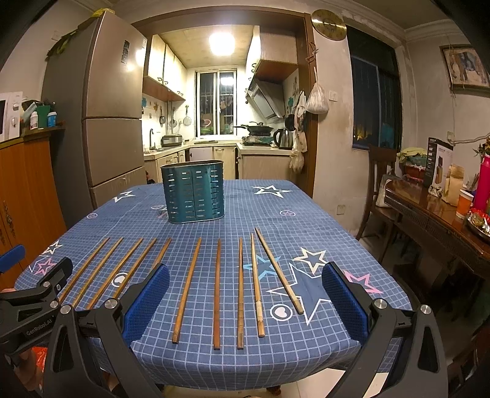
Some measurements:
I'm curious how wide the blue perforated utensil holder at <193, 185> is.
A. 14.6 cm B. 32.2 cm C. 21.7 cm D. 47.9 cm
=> A.
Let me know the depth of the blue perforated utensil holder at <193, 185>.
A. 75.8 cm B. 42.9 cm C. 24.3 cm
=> B.
